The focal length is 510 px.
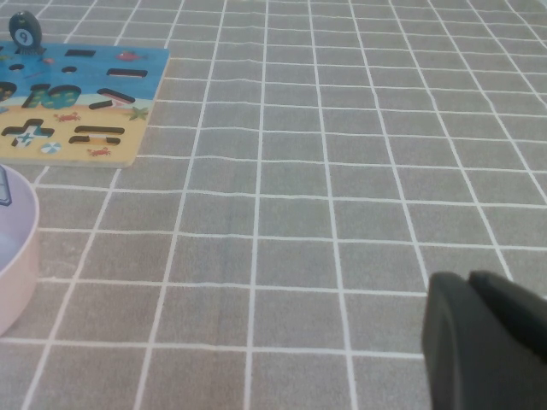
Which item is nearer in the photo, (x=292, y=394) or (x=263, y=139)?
(x=292, y=394)

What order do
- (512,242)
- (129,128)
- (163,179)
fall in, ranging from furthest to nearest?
(129,128)
(163,179)
(512,242)

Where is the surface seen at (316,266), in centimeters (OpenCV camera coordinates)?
(2.9, 3.3, 29.9)

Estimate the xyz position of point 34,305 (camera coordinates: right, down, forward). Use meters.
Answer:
(-0.124, 0.051, 0.278)

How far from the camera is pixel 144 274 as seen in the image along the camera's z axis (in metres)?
0.293

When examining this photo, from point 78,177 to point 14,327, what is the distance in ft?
0.416

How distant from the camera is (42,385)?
24.2cm

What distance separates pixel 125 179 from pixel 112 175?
0.036 ft

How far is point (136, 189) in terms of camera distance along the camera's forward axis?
1.152ft

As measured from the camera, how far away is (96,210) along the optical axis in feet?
1.102

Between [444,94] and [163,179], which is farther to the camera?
[444,94]

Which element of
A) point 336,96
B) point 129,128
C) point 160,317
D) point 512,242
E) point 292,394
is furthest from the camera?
point 336,96

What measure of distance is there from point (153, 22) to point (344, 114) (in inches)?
10.15

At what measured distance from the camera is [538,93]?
0.460 m

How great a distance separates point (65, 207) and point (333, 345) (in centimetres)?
19.5

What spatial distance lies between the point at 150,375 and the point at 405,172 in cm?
22.3

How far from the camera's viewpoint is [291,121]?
42.0 centimetres

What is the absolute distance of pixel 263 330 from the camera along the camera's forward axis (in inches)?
10.42

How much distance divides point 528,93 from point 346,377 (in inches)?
13.46

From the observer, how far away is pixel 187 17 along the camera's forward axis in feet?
1.872

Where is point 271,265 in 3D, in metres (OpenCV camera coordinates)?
(0.003, 0.032, 0.300)

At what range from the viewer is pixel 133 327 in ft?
0.872

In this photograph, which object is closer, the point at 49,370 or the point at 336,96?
the point at 49,370
